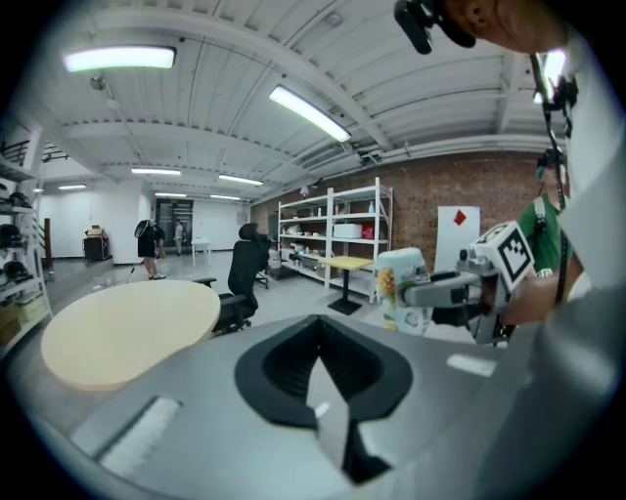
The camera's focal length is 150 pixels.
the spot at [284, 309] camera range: 1.96 meters
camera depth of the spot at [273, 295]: 2.41 meters
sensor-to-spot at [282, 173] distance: 4.07 meters
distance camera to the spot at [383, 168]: 2.49 meters
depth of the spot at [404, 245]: 2.30 meters
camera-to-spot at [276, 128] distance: 2.05 meters
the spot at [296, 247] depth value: 3.75 meters
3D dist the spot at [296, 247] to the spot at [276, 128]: 2.66 meters
